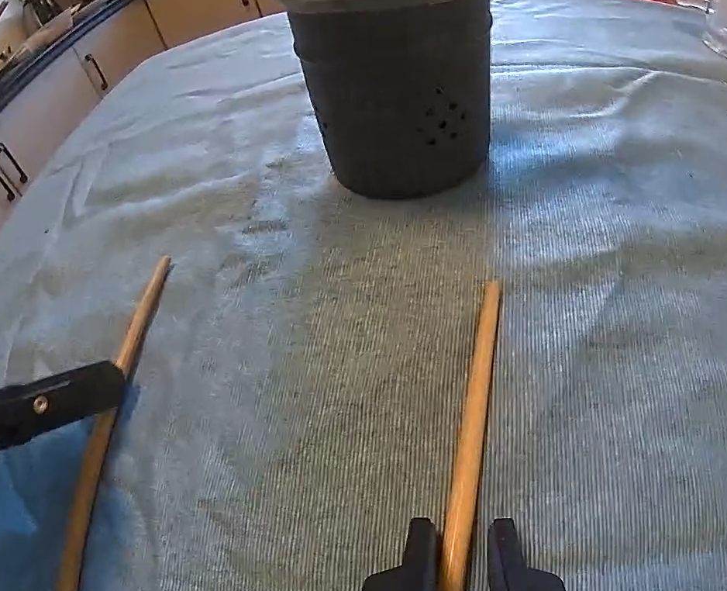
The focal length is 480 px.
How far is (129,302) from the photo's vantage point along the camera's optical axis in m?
0.211

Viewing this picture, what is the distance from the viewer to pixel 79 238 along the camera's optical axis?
10.57 inches

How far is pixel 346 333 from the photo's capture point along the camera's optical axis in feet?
0.548

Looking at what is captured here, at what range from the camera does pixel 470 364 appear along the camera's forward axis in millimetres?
148

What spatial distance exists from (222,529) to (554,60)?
0.315 m

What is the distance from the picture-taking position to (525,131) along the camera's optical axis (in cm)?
22.2

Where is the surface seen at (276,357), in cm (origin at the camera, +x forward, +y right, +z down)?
(16.8, -3.1, 2.1)

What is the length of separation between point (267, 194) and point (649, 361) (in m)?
0.184

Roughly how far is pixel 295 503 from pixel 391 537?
3.2 centimetres

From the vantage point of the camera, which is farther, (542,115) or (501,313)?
(542,115)

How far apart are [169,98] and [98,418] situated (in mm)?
308

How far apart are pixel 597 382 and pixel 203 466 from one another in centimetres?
13.3

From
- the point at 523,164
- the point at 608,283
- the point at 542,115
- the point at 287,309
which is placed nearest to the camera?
the point at 608,283

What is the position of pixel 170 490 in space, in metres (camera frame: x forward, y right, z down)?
(0.146, -0.070, 0.062)

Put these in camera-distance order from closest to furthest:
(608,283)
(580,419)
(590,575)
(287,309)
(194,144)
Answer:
(590,575) < (580,419) < (608,283) < (287,309) < (194,144)

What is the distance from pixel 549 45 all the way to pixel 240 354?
0.287m

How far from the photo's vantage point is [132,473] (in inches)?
6.09

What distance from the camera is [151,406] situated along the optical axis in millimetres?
170

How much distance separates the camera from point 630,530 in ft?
0.339

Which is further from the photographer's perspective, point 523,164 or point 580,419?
point 523,164

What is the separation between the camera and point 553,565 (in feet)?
0.341

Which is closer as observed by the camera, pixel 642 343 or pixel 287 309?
pixel 642 343

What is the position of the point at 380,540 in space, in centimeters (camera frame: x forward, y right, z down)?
(12.0, 0.3, 6.7)
